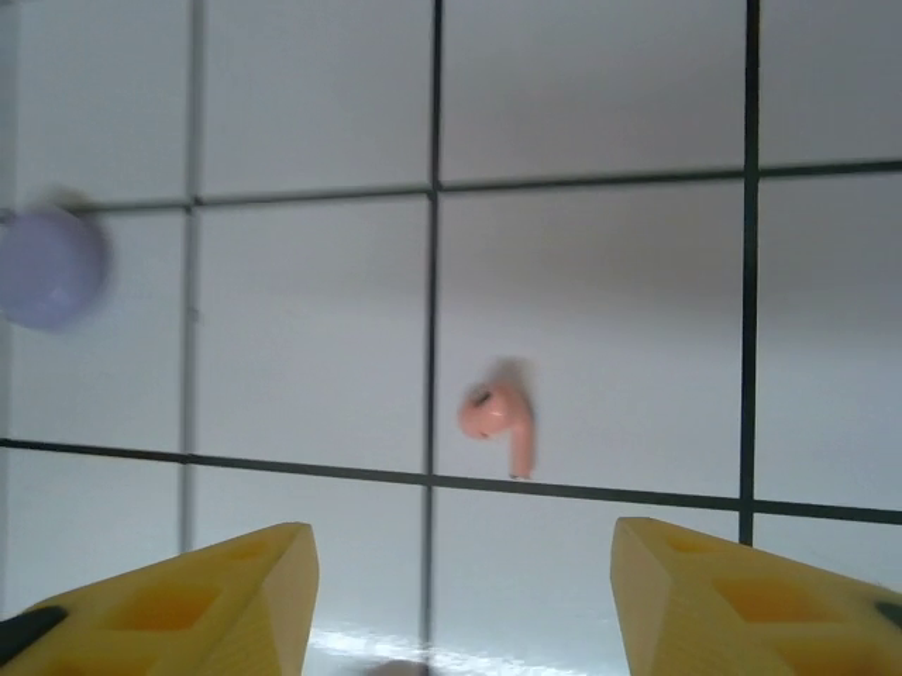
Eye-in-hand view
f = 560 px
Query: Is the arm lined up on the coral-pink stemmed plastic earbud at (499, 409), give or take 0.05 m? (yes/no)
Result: yes
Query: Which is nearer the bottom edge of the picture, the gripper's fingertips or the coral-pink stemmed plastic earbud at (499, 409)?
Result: the gripper's fingertips
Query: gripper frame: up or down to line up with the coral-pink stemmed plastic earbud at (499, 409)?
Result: down
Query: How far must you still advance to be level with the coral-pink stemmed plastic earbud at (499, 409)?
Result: 7.4 cm
